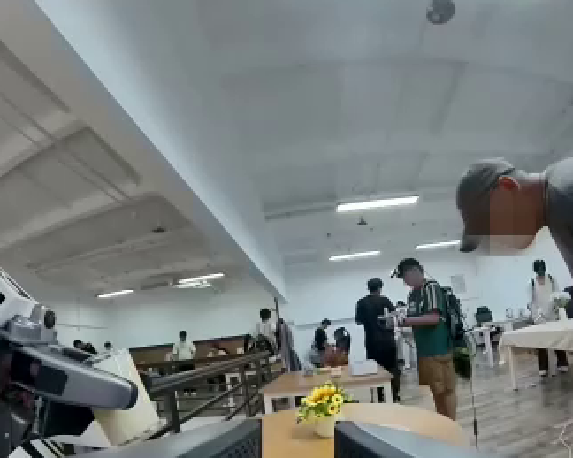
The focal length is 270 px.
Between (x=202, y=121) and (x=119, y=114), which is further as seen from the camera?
(x=202, y=121)

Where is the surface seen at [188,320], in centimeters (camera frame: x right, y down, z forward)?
(-220.6, 195.3, 550.7)

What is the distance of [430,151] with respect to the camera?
12.949 feet

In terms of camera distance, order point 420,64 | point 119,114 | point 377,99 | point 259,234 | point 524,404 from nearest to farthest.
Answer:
point 119,114, point 524,404, point 420,64, point 377,99, point 259,234

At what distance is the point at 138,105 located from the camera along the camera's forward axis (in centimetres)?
127.7

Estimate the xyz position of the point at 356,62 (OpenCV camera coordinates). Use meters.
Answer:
(0.689, -1.763, 2.666)

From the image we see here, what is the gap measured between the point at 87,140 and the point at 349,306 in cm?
551.6

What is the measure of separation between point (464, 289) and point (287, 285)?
4.28 meters

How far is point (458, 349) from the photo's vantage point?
183.3 centimetres

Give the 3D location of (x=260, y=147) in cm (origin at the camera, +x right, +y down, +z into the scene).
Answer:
(-34.7, -110.8, 370.6)

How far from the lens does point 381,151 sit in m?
3.95

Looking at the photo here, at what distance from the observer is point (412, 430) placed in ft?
2.11

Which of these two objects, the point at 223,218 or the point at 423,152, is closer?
the point at 223,218

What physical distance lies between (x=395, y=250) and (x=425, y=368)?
182.18 inches

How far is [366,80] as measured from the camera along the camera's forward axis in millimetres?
2867

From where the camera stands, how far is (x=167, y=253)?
5.86 m

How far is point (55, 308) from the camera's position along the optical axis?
222.78 inches

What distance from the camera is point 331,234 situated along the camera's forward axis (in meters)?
6.14

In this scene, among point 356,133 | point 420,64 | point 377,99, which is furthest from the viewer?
point 356,133

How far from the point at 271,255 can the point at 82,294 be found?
5.11 m

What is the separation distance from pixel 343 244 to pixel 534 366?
14.915 feet

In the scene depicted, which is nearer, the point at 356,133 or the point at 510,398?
the point at 510,398

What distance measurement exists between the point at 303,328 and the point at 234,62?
197.31 inches
